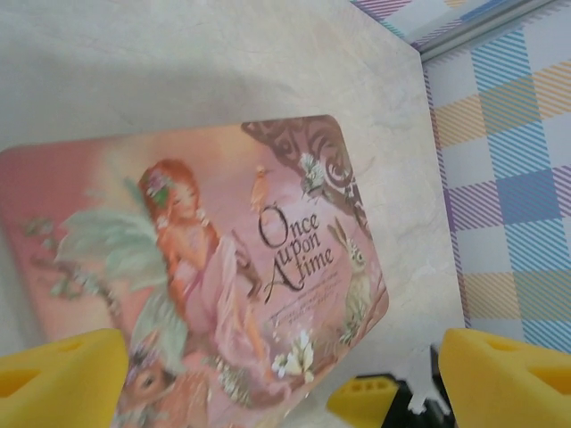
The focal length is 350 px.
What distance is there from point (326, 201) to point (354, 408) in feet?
0.633

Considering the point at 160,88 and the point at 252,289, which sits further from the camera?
the point at 160,88

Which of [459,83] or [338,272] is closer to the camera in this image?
[338,272]

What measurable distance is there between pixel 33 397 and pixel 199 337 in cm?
12.1

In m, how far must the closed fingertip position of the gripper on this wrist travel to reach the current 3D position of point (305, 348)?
0.146

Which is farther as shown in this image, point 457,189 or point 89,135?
point 457,189

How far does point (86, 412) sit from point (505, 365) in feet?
0.290

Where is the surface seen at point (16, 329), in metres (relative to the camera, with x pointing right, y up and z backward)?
(-0.148, -0.064, -0.194)

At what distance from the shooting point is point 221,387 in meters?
0.182

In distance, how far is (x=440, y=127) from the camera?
0.747 meters

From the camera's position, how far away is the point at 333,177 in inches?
10.98

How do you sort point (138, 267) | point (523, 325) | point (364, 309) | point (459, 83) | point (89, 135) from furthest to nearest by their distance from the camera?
point (459, 83) → point (523, 325) → point (364, 309) → point (89, 135) → point (138, 267)

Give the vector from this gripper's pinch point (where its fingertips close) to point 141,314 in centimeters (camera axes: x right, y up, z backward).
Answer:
(-6.4, -1.0, -6.6)

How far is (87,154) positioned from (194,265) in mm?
72

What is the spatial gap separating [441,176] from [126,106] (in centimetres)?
66.7

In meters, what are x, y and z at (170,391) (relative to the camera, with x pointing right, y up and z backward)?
(-0.051, -0.083, -0.163)

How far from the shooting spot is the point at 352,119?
0.479 metres

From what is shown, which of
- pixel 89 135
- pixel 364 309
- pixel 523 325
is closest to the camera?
pixel 89 135

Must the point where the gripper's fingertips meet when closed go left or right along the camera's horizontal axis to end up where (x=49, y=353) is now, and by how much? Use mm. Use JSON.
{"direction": "left", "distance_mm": 51}

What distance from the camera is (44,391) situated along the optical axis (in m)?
0.063

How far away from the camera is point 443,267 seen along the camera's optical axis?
2.012 feet

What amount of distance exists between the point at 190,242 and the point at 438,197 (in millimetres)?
577

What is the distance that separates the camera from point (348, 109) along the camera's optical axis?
0.476 meters

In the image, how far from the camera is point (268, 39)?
384 millimetres

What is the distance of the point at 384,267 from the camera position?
475 millimetres

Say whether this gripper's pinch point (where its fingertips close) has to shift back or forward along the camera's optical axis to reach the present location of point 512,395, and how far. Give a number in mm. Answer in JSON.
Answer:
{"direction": "back", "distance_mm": 27}

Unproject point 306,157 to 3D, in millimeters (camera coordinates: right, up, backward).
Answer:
(19, 43, -259)
